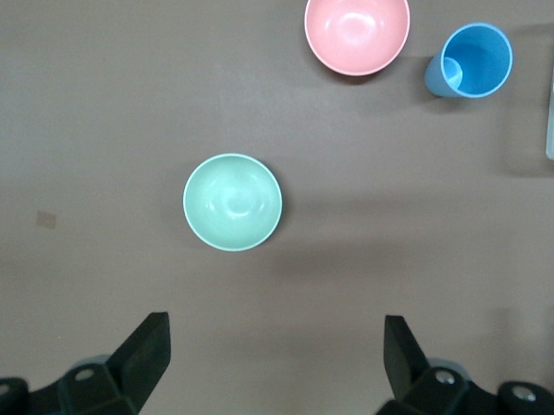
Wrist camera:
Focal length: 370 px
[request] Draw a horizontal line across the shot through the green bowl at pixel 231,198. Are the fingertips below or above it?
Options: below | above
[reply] below
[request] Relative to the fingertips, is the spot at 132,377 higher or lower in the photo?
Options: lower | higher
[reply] lower
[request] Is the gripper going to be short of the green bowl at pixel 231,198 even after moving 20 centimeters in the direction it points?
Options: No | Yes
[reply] Yes
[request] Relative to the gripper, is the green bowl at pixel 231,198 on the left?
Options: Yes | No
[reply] Yes
